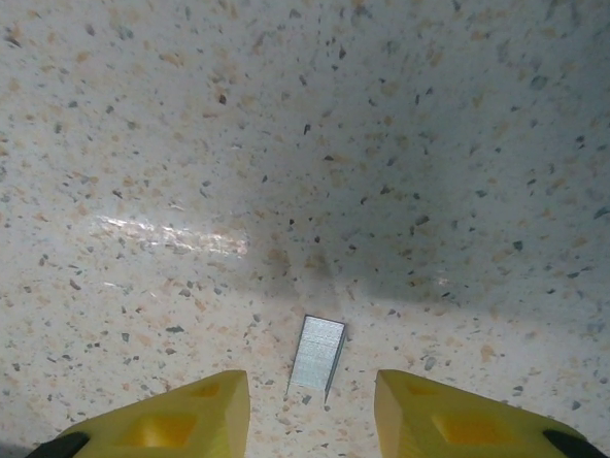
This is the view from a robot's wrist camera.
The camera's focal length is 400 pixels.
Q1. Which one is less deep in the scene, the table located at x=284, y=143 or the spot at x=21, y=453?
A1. the table located at x=284, y=143

